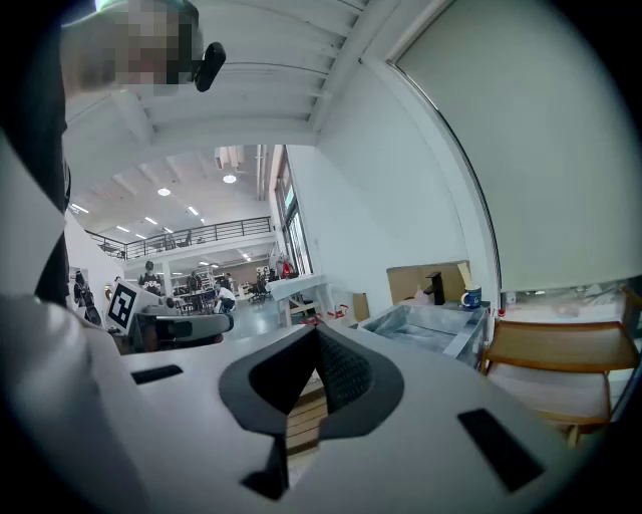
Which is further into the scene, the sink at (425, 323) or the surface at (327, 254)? The surface at (327, 254)
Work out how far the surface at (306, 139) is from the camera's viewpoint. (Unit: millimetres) Roughly 1651 mm
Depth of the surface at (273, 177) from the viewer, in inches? Roughly 192.1 in
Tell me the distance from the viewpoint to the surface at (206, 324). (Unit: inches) Roughly 6.0 in
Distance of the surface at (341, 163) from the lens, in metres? Roughly 1.440 m
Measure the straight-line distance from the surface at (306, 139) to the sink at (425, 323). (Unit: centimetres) Roughly 220.8 cm
